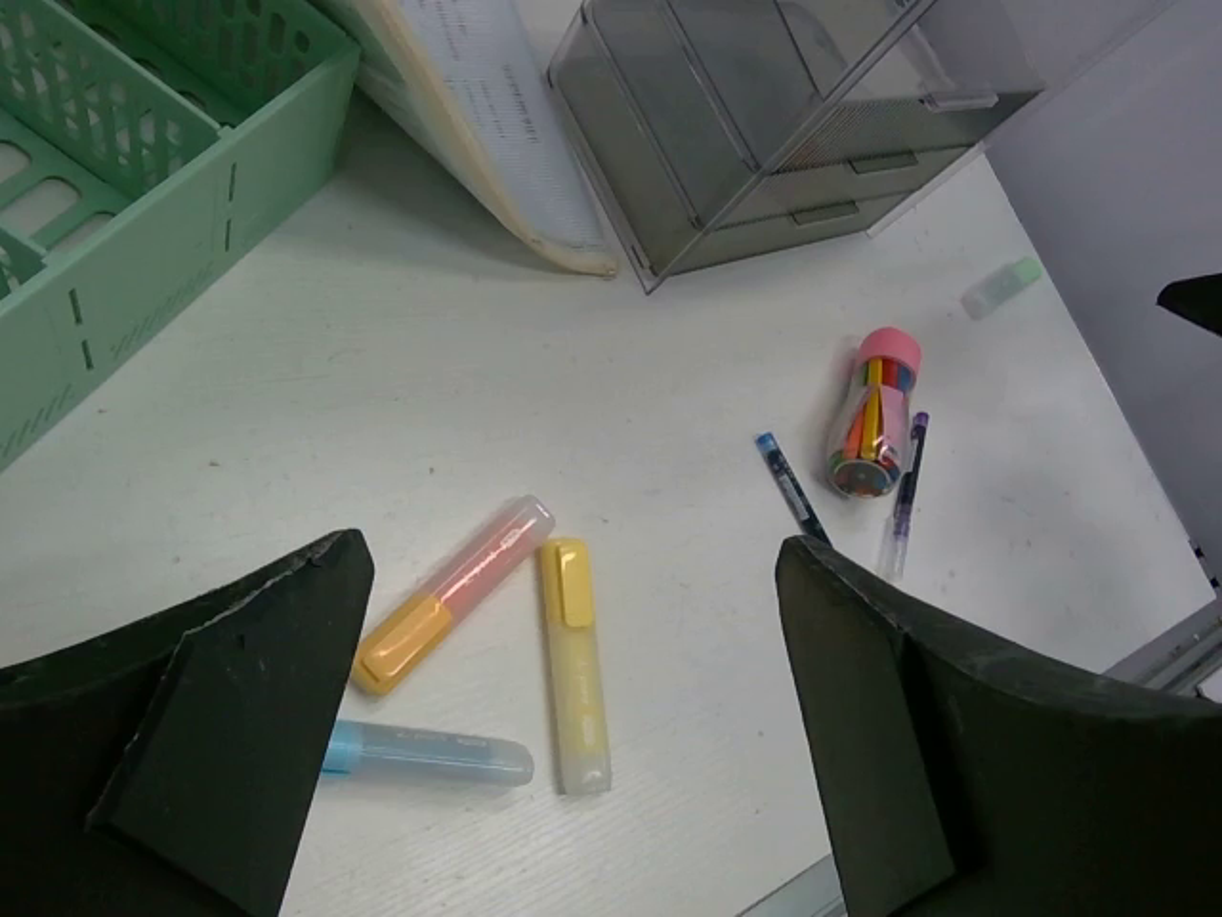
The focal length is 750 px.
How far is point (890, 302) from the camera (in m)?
0.59
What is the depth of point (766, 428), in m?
0.48
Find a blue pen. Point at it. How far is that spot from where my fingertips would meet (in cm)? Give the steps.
Where the fingertips would meet: pixel (569, 550), depth ≈ 14.9 cm
Blue pen: pixel (363, 746), depth ≈ 29.2 cm
Forward = object depth - fingertip depth = 29.2 - 14.9 = 14.3 cm
Right of the fingertips ≈ -8.6 cm
Down from the fingertips ≈ 9.3 cm
Total distance = √(forward² + right² + down²) = √(14.3² + (-8.6)² + 9.3²) = 19.1 cm
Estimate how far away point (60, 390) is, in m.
0.28
